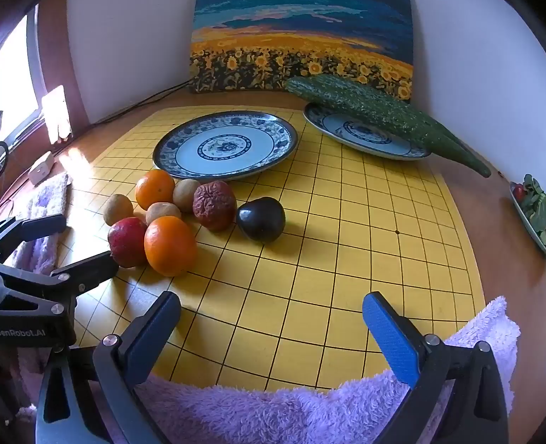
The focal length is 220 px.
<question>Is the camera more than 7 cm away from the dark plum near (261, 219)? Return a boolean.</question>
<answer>true</answer>
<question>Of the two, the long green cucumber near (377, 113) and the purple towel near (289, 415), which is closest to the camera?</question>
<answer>Looks like the purple towel.</answer>
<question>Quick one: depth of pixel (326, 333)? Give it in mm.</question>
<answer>101 mm, roughly.</answer>
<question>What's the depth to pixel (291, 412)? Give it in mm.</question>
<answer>Pixel (291, 412) sits about 68 mm away.</answer>
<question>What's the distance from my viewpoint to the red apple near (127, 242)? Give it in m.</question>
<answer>It's 0.107 m away.</answer>
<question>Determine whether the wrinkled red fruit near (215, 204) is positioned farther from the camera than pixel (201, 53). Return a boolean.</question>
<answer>false</answer>
